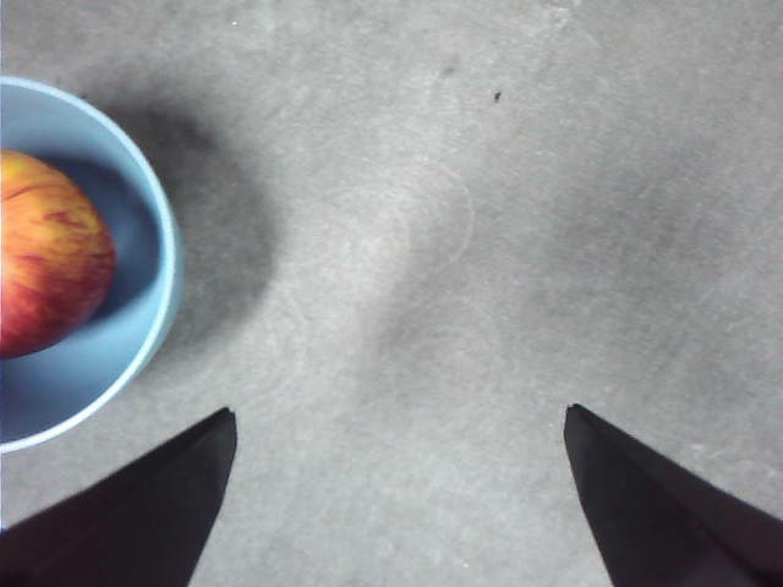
Up or down in my own frame, to aim at the apple located at (x=58, y=245)? Reply in plain English. -> In the camera picture, the jaws need to travel toward the apple located at (x=58, y=245) by going up.
Are the gripper fingertips closer than 200 mm to the bowl located at (x=53, y=388)? Yes or no? -> Yes.
Would the gripper still be short of the apple located at (x=58, y=245) after advancing 40 mm in the direction it points? Yes or no? -> Yes.
